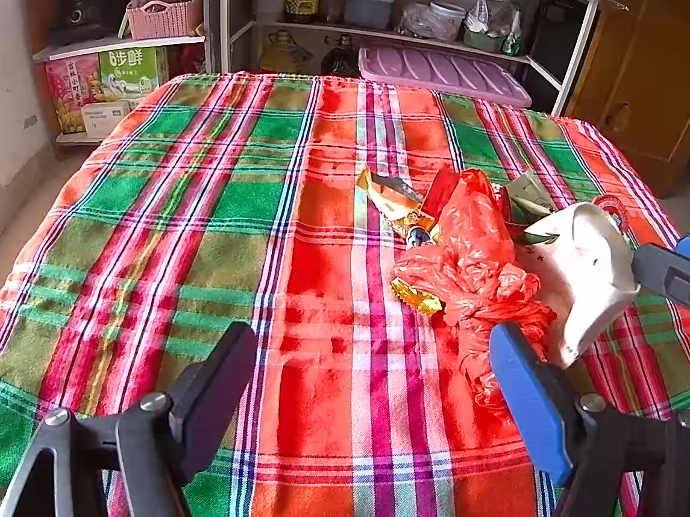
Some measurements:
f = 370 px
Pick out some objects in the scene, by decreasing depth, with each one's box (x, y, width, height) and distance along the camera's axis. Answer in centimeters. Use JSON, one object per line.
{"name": "dark glass bottle", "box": [321, 34, 38, 42], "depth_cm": 120.7}
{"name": "purple plastic lid", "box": [359, 44, 172, 64], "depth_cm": 107.5}
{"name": "gold snack wrapper", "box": [356, 168, 79, 71], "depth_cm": 22.5}
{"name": "gold snack wrapper", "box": [390, 277, 54, 39], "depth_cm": 18.6}
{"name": "red plastic bag", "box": [394, 169, 162, 243], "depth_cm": 16.2}

